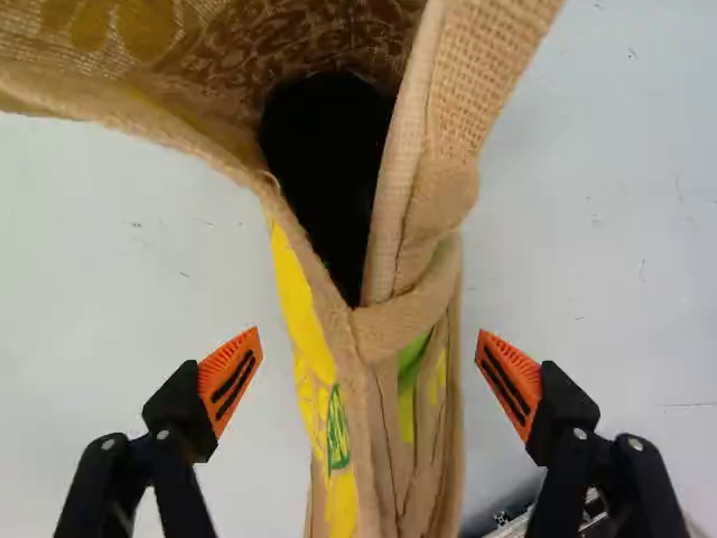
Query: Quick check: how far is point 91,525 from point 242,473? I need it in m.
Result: 0.469 metres
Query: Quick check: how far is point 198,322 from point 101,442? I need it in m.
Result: 0.320 metres
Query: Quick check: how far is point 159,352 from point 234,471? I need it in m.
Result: 0.236 metres
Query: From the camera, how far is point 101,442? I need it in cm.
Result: 10.0 centimetres
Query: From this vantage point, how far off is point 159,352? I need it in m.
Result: 0.402 metres
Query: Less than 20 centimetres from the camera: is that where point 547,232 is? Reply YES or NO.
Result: NO
